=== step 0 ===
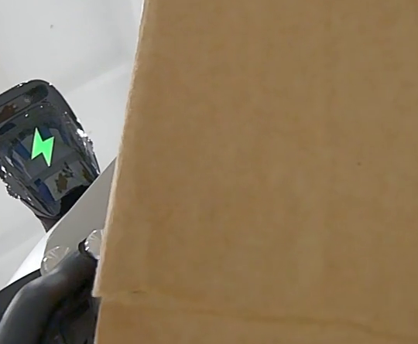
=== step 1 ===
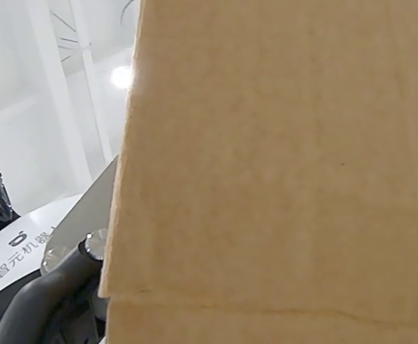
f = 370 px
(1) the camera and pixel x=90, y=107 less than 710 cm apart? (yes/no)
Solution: yes
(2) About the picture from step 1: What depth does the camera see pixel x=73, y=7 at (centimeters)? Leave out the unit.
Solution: 285.1
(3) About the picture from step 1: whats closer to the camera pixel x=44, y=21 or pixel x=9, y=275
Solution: pixel x=9, y=275
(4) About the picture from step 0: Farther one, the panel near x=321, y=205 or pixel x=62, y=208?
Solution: pixel x=62, y=208
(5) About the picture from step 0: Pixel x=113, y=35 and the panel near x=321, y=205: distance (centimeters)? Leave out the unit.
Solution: 338.3
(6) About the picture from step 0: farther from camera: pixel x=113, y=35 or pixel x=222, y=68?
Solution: pixel x=113, y=35
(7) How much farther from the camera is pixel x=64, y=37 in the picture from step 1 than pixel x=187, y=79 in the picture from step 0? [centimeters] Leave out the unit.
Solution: 289.8
